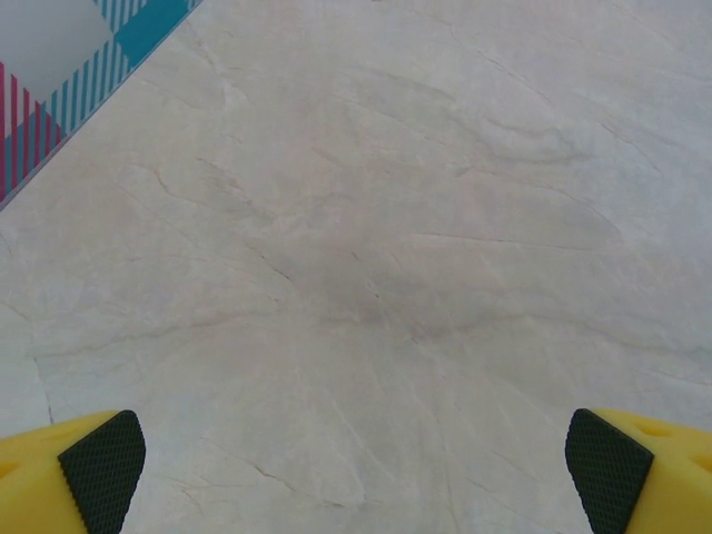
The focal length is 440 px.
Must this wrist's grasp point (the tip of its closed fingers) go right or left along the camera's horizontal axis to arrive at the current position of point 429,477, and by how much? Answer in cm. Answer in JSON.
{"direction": "right", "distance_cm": 3.7}

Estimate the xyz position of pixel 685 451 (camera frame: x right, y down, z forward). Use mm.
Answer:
(54, 29, 69)

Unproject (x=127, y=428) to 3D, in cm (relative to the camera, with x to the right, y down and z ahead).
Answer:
(-4.5, 3.3, 8.8)

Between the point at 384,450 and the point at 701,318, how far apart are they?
7.19 inches

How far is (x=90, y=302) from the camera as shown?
254 mm

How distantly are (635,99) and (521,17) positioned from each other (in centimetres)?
10.7

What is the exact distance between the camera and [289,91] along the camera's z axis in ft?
1.02

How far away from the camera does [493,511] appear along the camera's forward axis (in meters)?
0.20

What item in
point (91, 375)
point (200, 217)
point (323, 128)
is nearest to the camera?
point (91, 375)

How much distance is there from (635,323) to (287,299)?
7.45 inches

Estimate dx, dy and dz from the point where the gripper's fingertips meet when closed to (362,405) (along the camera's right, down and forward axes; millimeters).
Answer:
(6, 35, 129)

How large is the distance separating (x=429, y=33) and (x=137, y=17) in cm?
24.7

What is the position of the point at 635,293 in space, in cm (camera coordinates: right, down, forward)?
(15.7, 1.4, 23.8)

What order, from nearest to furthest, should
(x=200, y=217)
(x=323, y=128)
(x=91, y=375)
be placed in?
(x=91, y=375)
(x=200, y=217)
(x=323, y=128)

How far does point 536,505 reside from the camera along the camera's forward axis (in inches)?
7.85

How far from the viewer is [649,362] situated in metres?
0.22

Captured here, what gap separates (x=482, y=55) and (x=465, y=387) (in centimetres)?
23.9

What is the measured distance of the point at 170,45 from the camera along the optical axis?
1.114 feet

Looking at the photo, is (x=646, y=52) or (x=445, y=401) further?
(x=646, y=52)

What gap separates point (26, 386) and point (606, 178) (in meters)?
0.36

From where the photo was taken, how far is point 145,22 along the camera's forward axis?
14.70 inches

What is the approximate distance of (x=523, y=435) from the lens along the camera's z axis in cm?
21.2

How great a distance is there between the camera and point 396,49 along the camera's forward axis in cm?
32.3

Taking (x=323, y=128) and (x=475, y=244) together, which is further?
(x=323, y=128)

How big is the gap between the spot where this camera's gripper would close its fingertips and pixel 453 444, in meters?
0.14

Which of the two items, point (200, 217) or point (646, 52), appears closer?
point (200, 217)

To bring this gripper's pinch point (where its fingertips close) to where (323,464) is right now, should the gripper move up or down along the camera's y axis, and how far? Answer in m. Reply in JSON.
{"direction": "down", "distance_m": 0.060}
